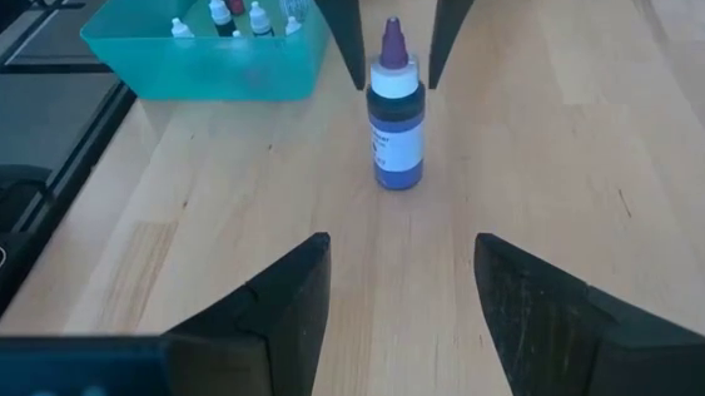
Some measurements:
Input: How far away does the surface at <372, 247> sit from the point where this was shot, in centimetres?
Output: About 26 centimetres.
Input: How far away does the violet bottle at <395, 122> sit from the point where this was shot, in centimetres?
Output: About 24 centimetres.
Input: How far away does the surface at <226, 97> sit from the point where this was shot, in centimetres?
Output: About 36 centimetres.
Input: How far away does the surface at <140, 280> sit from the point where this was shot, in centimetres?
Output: About 27 centimetres.
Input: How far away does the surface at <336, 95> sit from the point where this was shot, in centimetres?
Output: About 35 centimetres.
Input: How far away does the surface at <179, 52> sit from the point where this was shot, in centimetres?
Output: About 32 centimetres.
